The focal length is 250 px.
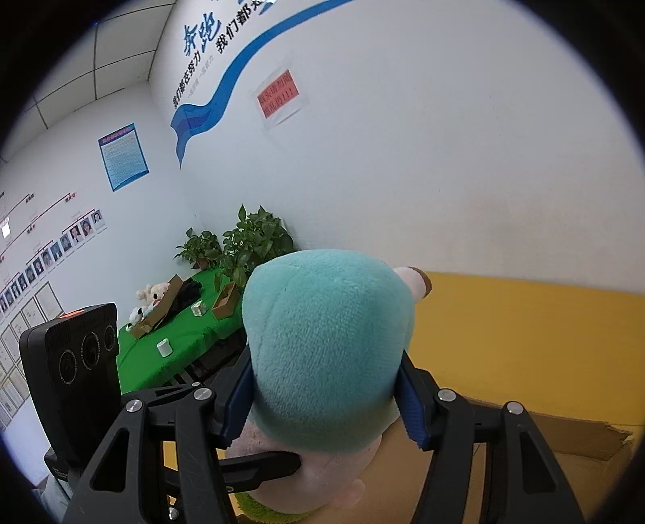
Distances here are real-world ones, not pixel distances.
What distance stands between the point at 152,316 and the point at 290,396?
1.436 metres

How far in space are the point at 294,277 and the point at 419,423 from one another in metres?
0.072

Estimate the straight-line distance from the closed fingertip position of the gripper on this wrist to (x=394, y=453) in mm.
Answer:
304

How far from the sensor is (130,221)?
5.423 feet

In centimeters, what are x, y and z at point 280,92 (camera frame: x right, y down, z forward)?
(-16.5, -70.9, 74.1)

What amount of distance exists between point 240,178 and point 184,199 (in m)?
1.110

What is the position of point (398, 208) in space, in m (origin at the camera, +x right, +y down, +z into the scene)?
(0.235, -0.221, 0.733)

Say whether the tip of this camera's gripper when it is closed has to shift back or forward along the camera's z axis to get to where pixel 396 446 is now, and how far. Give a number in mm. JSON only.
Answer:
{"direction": "forward", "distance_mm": 177}

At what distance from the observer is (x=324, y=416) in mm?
90

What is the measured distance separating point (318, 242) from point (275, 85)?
0.708 meters

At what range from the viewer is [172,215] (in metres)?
1.906

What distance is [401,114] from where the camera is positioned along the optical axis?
0.543 meters

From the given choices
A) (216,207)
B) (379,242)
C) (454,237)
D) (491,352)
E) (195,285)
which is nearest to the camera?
(491,352)

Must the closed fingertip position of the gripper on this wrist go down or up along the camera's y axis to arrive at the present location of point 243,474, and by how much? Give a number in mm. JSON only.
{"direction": "down", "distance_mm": 54}

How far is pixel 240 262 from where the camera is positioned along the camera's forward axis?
1.073 meters

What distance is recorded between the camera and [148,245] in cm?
179.6

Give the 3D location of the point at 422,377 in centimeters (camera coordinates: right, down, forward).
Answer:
(4.0, 4.0, 8.8)

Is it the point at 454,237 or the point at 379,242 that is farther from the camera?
the point at 379,242

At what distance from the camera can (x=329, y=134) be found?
0.733 m

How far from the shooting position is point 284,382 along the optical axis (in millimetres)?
89

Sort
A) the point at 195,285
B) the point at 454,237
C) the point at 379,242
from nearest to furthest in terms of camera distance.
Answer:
the point at 454,237
the point at 379,242
the point at 195,285

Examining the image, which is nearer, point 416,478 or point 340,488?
point 340,488

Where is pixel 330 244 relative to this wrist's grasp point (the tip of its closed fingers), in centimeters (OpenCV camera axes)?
(2.8, -18.1, 91.8)

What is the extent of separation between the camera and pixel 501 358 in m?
0.362

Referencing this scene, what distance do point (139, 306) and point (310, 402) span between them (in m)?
2.350

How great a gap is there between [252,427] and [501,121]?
2.260ft

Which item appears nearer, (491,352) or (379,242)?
(491,352)
